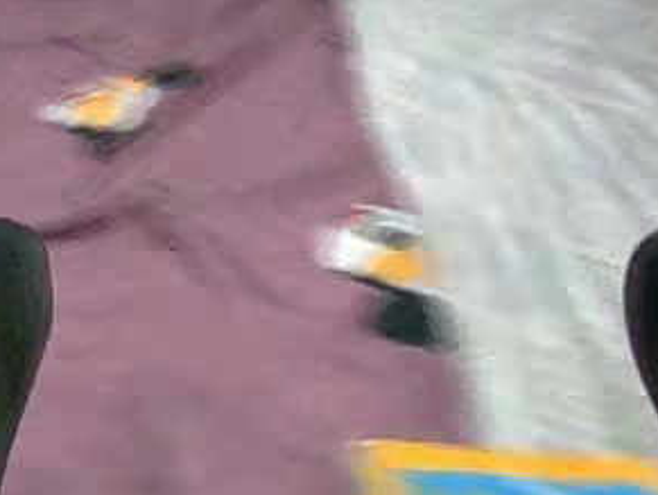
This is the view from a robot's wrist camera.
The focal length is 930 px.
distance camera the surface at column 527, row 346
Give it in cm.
About 52.0 cm from the camera.

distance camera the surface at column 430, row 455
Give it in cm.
About 43.0 cm from the camera.

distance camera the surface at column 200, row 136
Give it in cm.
About 68.1 cm from the camera.

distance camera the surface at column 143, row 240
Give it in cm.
About 59.2 cm from the camera.

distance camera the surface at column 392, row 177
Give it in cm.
About 63.7 cm from the camera.

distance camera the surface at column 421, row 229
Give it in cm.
About 59.9 cm from the camera.

